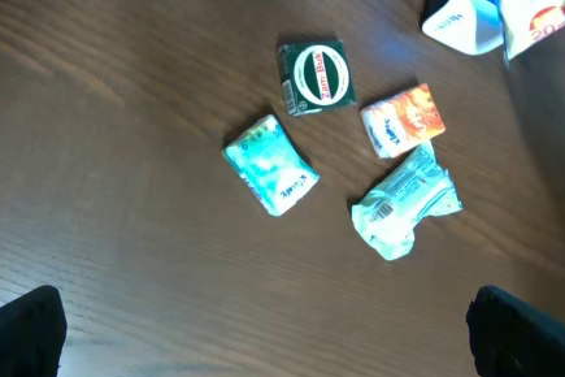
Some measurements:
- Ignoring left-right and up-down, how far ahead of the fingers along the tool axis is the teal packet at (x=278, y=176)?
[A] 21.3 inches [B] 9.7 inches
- B
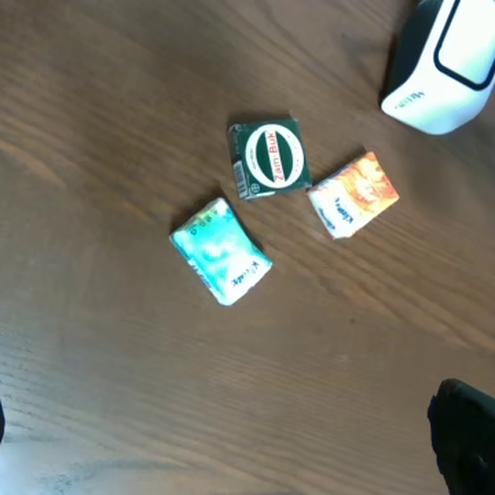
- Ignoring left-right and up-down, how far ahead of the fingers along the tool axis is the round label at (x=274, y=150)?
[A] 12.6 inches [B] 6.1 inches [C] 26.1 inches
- A
